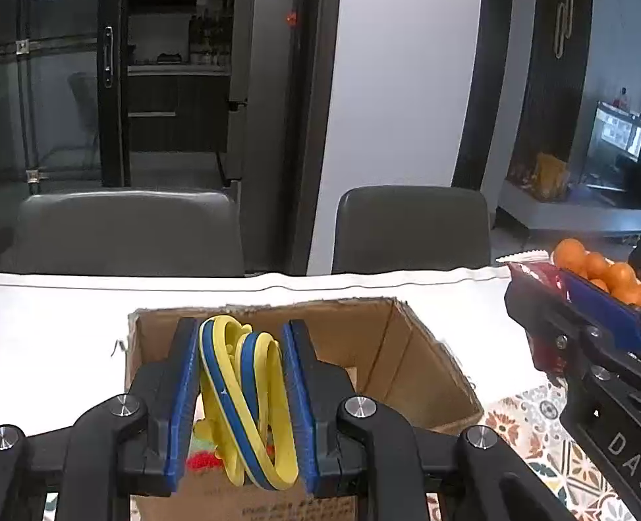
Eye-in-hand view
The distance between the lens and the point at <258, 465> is 0.107 meters.
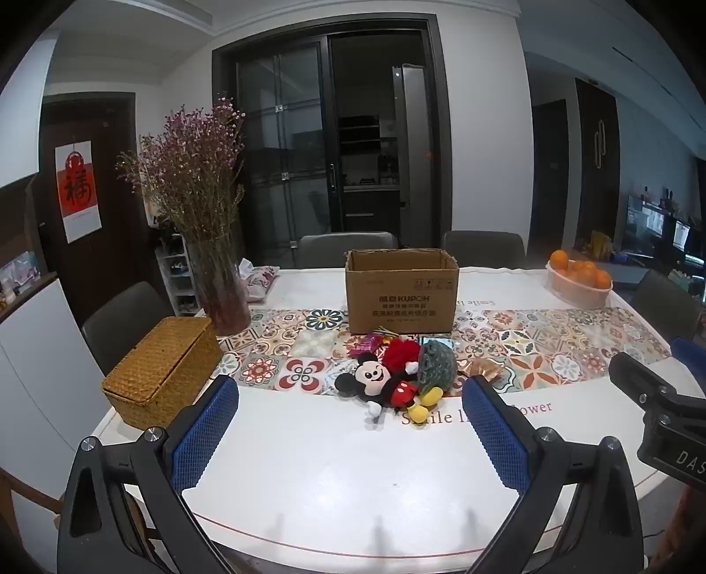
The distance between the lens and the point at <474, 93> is 1.165 meters.
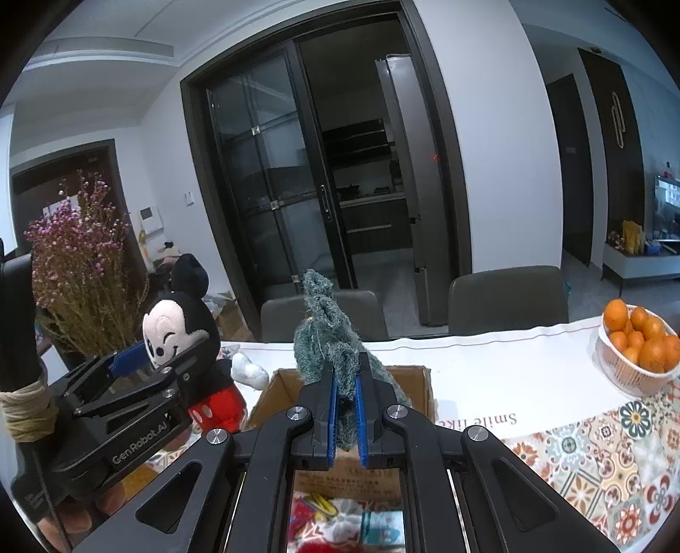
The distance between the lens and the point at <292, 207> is 1.505 meters.
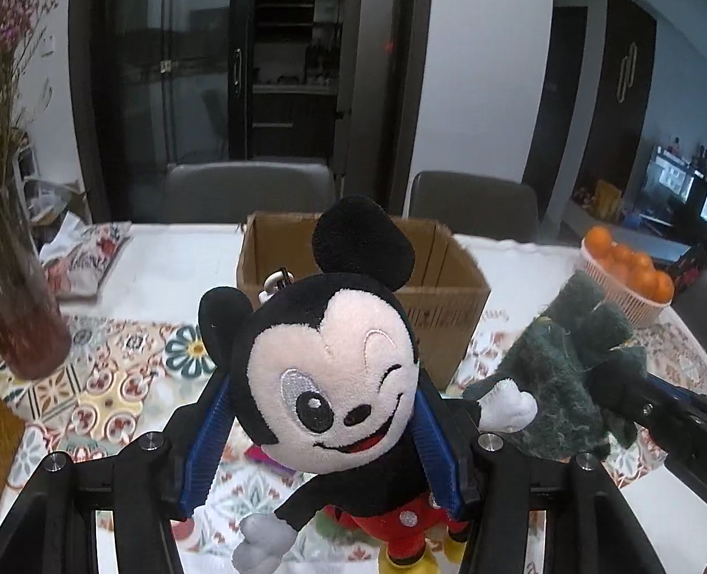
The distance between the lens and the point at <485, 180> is 0.775 meters.
